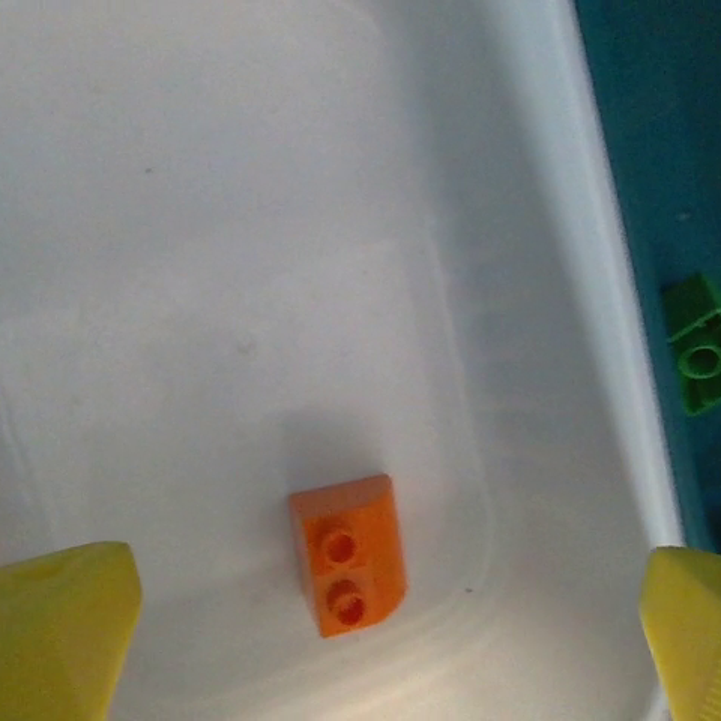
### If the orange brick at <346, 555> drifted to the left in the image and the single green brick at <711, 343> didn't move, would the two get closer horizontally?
No

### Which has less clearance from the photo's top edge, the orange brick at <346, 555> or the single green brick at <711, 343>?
The single green brick

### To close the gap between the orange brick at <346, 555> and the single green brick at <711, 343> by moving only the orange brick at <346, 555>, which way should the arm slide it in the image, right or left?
Right

